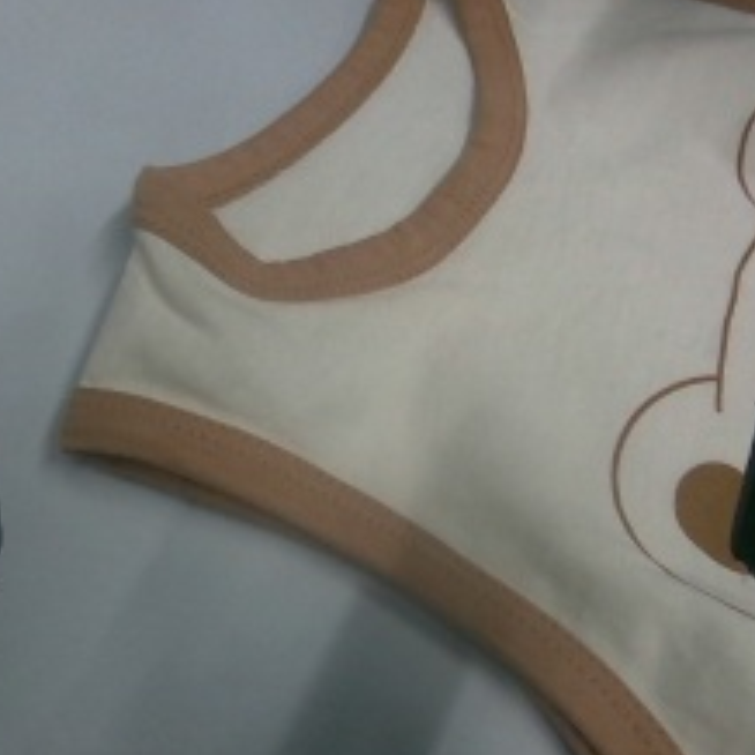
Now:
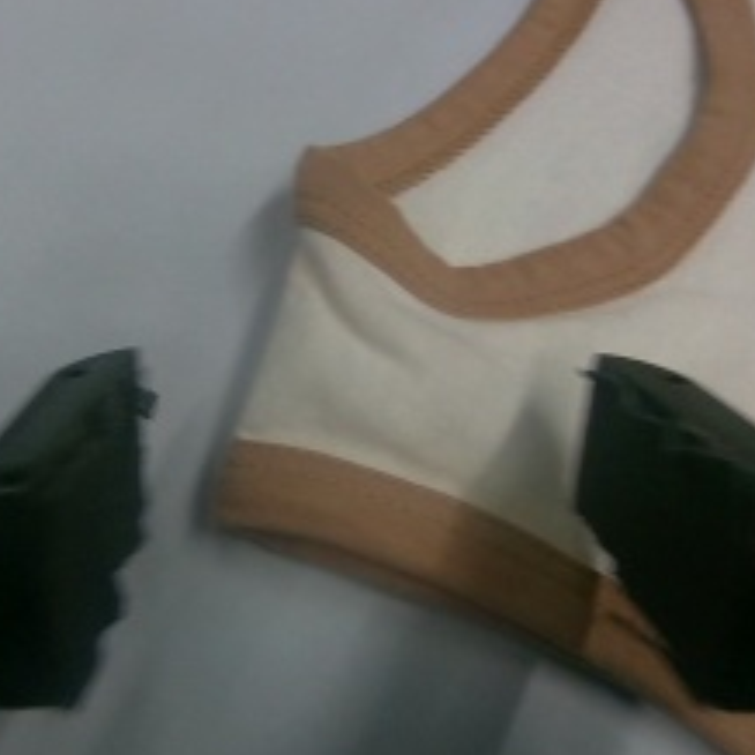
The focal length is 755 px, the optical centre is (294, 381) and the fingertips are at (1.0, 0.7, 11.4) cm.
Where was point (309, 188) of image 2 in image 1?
[144, 199]
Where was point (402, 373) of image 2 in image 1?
[205, 338]
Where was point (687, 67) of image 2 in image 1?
[466, 109]
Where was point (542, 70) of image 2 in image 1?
[348, 110]
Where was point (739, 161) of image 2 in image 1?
[494, 184]
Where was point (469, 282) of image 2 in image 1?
[273, 273]
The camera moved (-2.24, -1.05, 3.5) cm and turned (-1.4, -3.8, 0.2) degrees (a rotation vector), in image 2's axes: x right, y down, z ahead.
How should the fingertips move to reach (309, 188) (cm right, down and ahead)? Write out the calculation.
Same point in image 1: (144, 199)
Lens distortion: small
Corrected for the turn = (144, 199) rotated by (1.4, 3.8, -0.2) degrees = (194, 182)
Shift in x = 194 − 309 = -115 px
Pixels from centre = 194 − 294 = -100 px
Depth = (focal length × move right − pixels from centre × move ahead) / shift = (755 × (-2.24) − (-100) × 3.5) / (-115) = (-1691.2 − (-350)) / (-115) = -1341.2 / (-115) = 11.7 cm
Right of the camera = (x − centre x) × depth / focal length = (309 − 294) × 11.7 / 755 = 0.2 cm
Down from the camera = (y − centre y) × depth / focal length = (188 − 381) × 11.7 / 755 = -3.0 cm
Offset = (right, down, depth) − fingertips = (0.2, -3.0, 11.7) − (1.0, 0.7, 11.4) = (-0.8, -3.7, 0.3) cm
Between the fingers? no
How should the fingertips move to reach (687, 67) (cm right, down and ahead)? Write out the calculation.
Same point in image 1: (466, 109)
Lens distortion: small
Corrected for the turn = (466, 109) rotated by (1.4, 3.8, -0.2) degrees = (520, 82)
Shift in x = 520 − 687 = -167 px
Pixels from centre = 520 − 294 = 226 px
Depth = (focal length × move right − pixels from centre × move ahead) / shift = (755 × (-2.24) − 226 × 3.5) / (-167) = (-1691.2 − 791) / (-167) = -2482.2 / (-167) = 14.9 cm
Right of the camera = (x − centre x) × depth / focal length = (687 − 294) × 14.9 / 755 = 7.8 cm
Down from the camera = (y − centre y) × depth / focal length = (67 − 381) × 14.9 / 755 = -6.2 cm
Offset = (right, down, depth) − fingertips = (7.8, -6.2, 14.9) − (1.0, 0.7, 11.4) = (6.8, -6.9, 3.5) cm
Between the fingers? no
